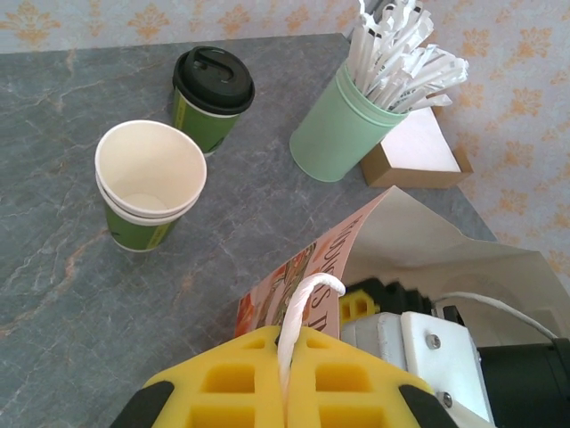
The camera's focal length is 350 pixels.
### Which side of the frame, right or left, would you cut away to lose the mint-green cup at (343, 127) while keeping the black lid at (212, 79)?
right

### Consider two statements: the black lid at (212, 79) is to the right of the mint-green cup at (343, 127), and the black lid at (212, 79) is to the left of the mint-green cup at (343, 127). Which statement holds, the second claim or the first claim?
the second claim

